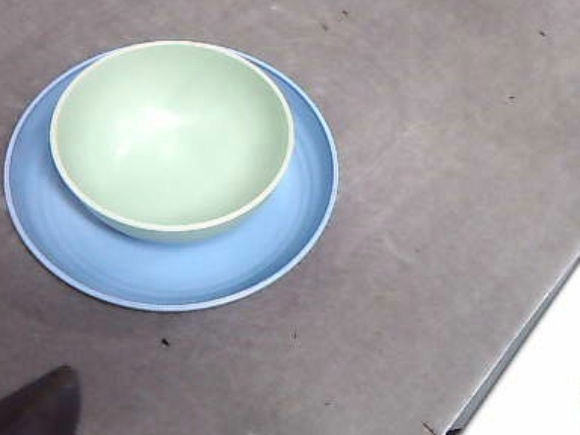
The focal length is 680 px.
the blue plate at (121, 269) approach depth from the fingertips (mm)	262
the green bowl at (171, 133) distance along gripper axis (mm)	348
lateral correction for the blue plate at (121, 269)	left
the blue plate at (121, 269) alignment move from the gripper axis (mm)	left by 127, then down by 99
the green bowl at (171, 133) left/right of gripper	left
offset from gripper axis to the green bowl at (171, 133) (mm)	left by 112, then down by 38
